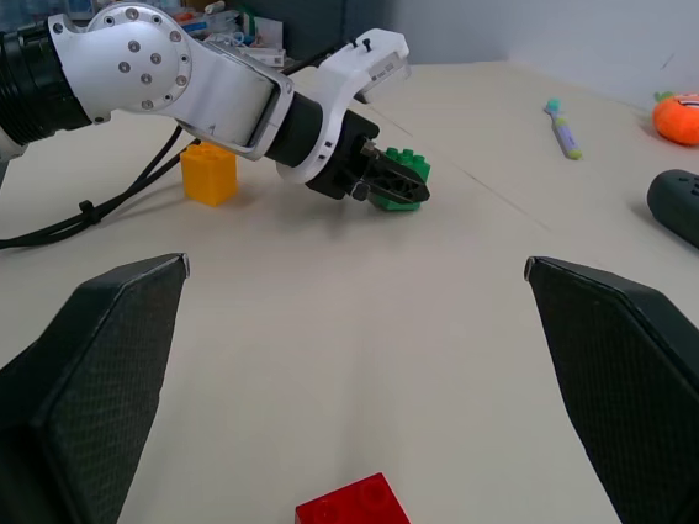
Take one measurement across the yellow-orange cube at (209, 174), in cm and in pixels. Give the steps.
Physical span ≈ 4.0 cm
Endpoints: (183, 175), (237, 173)
Span in pixels = √((237 - 183)² + (175 - 173)²) = 54 px
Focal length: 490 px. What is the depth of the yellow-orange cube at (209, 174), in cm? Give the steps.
Depth = focal length × physical span / span in pixels = 490 × 4.0 / 54 = 36.3 cm
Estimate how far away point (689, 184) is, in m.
0.38
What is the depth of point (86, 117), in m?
0.27
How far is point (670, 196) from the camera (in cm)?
38.0
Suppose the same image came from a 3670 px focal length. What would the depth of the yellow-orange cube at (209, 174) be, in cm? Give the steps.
Depth = focal length × physical span / span in pixels = 3670 × 4.0 / 54 = 271.9 cm
